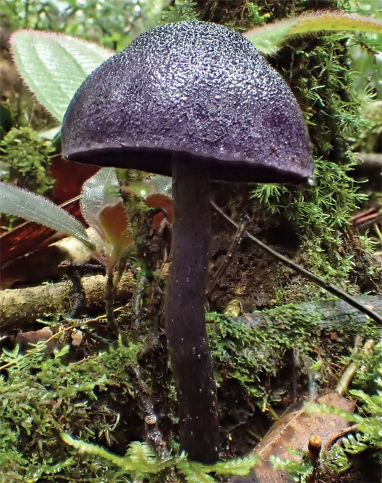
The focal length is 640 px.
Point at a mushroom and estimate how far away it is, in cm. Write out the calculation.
Location: (192, 142)
Opposite edges: (186, 24), (202, 461)
Span in the image = sqrt((202 - 186)^2 + (461 - 24)^2) = 437 px
True span ≈ 8.2 cm
Depth = focal length * true span / span in the image = 640 * 8.2 / 437 = 12.0 cm
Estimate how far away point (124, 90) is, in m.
0.117
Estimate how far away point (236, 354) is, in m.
0.153
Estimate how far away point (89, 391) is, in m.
0.140
